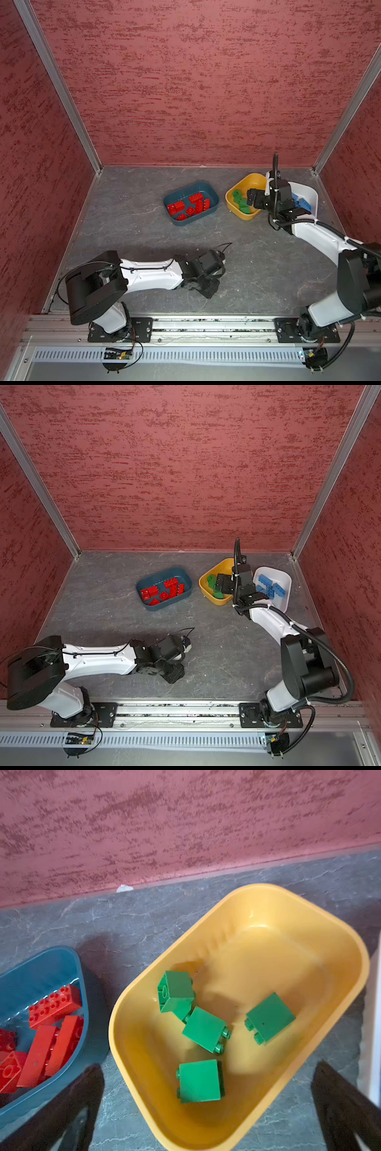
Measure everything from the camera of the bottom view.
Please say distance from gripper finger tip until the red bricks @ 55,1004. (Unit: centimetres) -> 28.4
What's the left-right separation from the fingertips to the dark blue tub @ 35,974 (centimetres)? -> 23.4 left
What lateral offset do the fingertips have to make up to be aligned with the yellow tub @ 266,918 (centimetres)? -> 8.6 right
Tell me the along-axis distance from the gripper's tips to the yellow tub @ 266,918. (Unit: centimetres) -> 21.4
